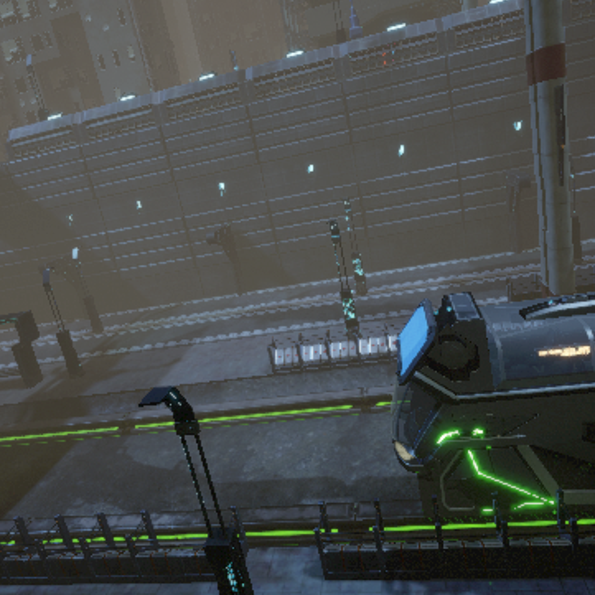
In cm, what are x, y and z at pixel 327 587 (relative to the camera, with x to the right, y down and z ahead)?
(60, 604, 1079)

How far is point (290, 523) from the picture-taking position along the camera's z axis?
13.5m

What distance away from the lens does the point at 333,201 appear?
3428cm

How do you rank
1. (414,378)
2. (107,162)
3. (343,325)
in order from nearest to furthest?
(414,378)
(343,325)
(107,162)

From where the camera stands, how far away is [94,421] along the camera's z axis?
2184 cm

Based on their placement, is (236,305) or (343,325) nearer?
(343,325)

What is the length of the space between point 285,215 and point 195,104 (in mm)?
9105

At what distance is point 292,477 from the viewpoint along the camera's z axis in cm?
1661

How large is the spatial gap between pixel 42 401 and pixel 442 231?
81.6 ft

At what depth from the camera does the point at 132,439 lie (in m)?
21.2

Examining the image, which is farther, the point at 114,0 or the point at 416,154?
the point at 114,0

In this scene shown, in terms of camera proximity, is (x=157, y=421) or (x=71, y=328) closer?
(x=157, y=421)

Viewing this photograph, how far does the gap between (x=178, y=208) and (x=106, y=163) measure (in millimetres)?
5716

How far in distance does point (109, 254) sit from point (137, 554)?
29.1 metres

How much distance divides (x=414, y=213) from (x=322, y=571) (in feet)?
84.7

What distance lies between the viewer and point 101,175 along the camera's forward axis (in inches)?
1416

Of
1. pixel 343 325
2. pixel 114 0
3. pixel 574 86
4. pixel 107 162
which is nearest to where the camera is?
pixel 343 325

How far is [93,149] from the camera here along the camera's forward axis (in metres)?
35.5

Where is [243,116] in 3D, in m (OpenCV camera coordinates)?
(-3.48, -11.31, 33.40)

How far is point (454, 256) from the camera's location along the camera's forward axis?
34117 mm

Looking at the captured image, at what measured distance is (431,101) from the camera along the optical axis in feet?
103

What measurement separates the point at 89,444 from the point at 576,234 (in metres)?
25.7

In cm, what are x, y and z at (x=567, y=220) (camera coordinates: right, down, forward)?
(1011, -286, 2027)
